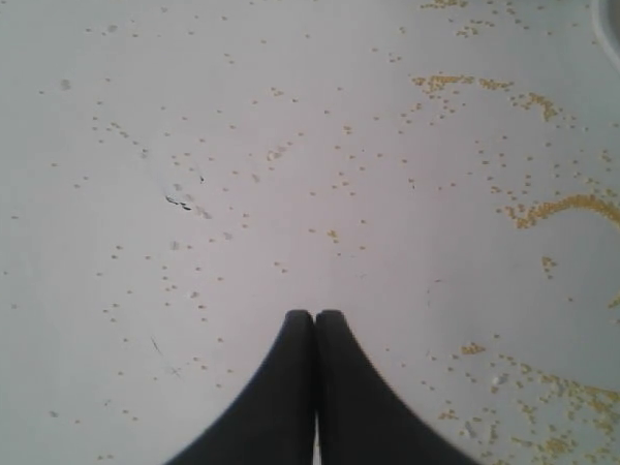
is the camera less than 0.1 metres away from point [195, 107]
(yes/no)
No.
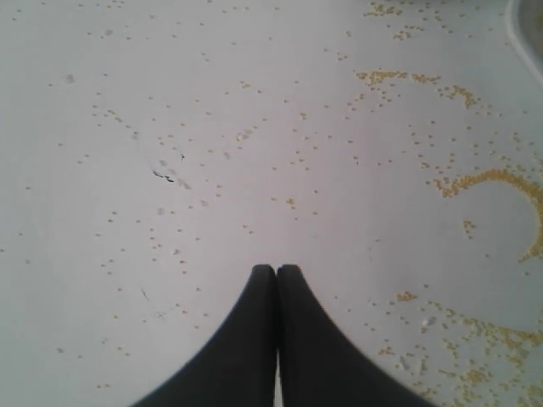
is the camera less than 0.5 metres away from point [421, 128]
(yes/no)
Yes.
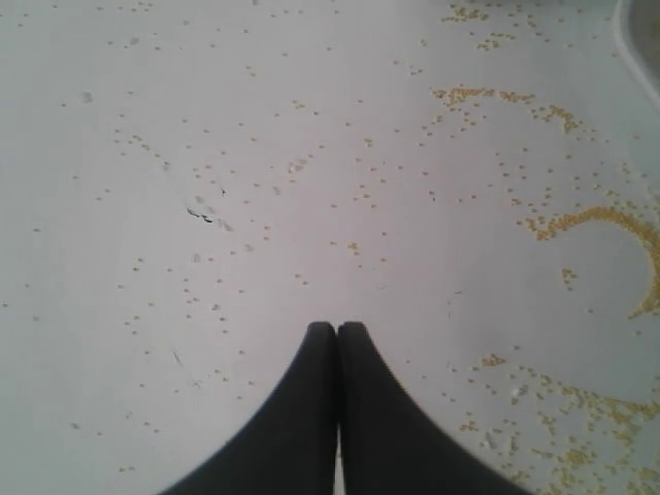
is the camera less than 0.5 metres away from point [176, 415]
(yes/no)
Yes.
